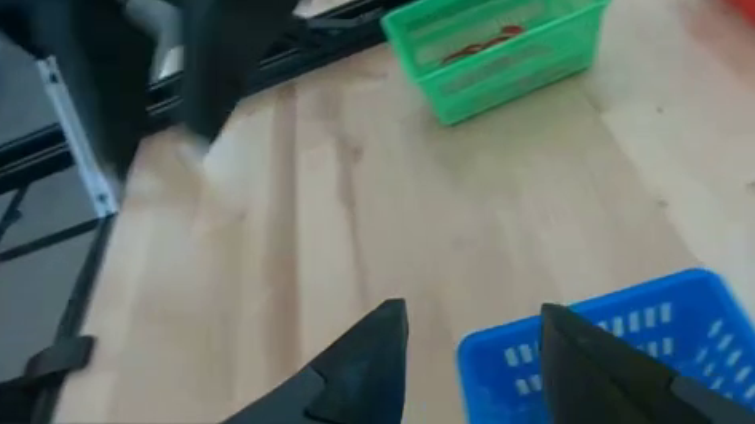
For it to be horizontally centred in the picture, the green perforated plastic basket at pixel (527,11) would have to travel to the left.
To reach the blue basket at pixel (675,316), the green perforated plastic basket at pixel (527,11) would have to move horizontally in the image, toward the right.
The green perforated plastic basket at pixel (527,11) is the target; the vertical direction the blue basket at pixel (675,316) needs to travel in the image is up.
With the green perforated plastic basket at pixel (527,11) as reference, camera depth of the blue basket at pixel (675,316): closer.
